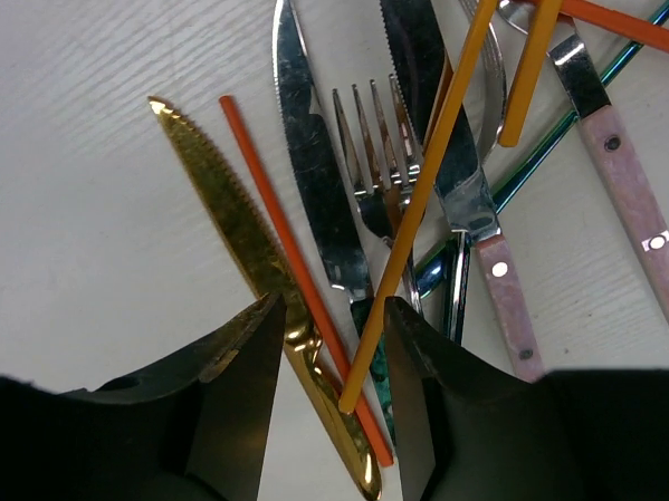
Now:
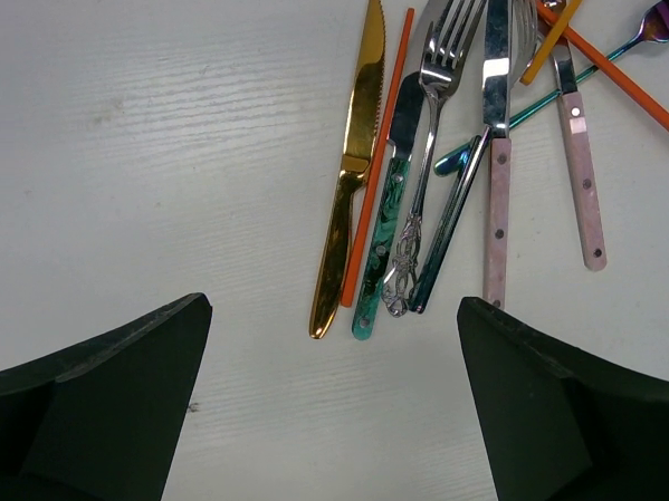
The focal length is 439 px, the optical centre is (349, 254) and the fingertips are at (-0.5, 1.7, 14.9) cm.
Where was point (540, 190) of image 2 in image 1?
[577, 262]
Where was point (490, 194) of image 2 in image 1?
[498, 315]
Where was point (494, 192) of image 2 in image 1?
[501, 311]
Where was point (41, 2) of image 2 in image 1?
out of view
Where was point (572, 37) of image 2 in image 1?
[578, 11]
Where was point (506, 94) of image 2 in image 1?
[477, 174]
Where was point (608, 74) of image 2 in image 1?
[658, 47]
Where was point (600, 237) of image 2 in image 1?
out of view
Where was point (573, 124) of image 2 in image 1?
[612, 165]
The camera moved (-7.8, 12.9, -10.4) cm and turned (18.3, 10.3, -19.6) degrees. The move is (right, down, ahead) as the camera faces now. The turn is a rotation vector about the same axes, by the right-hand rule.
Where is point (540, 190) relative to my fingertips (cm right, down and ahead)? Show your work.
In image 1: (577, 262)
Lens distortion: small
Corrected for the turn = (577, 262) rotated by (-18.3, -10.3, 19.6) degrees = (460, 466)
Shift in y = 466 - 190 = 276 px
Pixels from centre = 466 - 254 = 212 px
Depth = (focal length * move down - pixels from centre * move ahead) / shift = (439 * 12.9 - 212 * (-10.4)) / 276 = (5663.1 - (-2204.8)) / 276 = 7867.9 / 276 = 28.5 cm
Right of the camera = (x - centre x) * depth / focal length = (540 - 349) * 28.5 / 439 = 12.4 cm
Down from the camera = (y - centre y) * depth / focal length = (190 - 254) * 28.5 / 439 = -4.2 cm
From the fingertips = (right, down, depth) - fingertips = (12.4, -4.2, 28.5) - (-0.5, 1.7, 14.9) = (12.9, -5.9, 13.6) cm
Between the fingers? no
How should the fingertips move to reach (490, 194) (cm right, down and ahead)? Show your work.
In image 1: (498, 315)
Lens distortion: small
Corrected for the turn = (498, 315) rotated by (-18.3, -10.3, 19.6) degrees = (371, 500)
Shift in y = 500 - 194 = 306 px
Pixels from centre = 500 - 254 = 246 px
Depth = (focal length * move down - pixels from centre * move ahead) / shift = (439 * 12.9 - 246 * (-10.4)) / 306 = (5663.1 - (-2558.4)) / 306 = 8221.5 / 306 = 26.9 cm
Right of the camera = (x - centre x) * depth / focal length = (490 - 349) * 26.9 / 439 = 8.6 cm
Down from the camera = (y - centre y) * depth / focal length = (194 - 254) * 26.9 / 439 = -3.7 cm
From the fingertips = (right, down, depth) - fingertips = (8.6, -3.7, 26.9) - (-0.5, 1.7, 14.9) = (9.1, -5.4, 12.0) cm
Between the fingers? no
